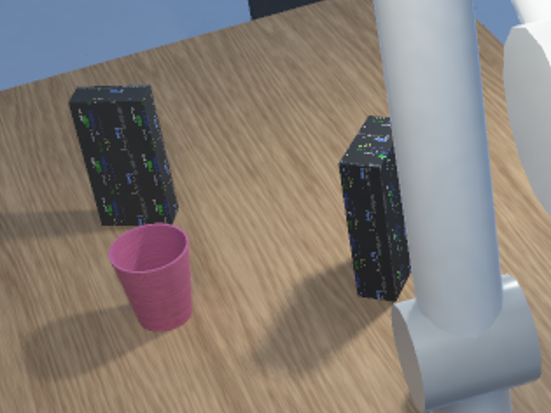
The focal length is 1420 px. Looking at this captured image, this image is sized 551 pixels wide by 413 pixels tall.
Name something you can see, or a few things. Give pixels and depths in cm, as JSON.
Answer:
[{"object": "box", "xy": [375, 212], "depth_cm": 145.7}, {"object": "cup", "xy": [161, 287], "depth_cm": 149.5}]

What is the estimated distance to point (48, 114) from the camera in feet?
6.405

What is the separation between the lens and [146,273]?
1.477 m

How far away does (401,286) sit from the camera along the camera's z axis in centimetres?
153.1

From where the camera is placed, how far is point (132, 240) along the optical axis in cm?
154.4

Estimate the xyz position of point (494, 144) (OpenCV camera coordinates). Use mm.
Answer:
(270, -77, 1739)

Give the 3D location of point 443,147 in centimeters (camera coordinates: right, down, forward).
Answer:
(12.6, -4.4, 105.8)

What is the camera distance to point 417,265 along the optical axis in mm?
1131

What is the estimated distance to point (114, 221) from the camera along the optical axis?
1.710 m

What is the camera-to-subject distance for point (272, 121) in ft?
6.091

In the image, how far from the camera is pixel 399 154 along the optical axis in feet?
3.557
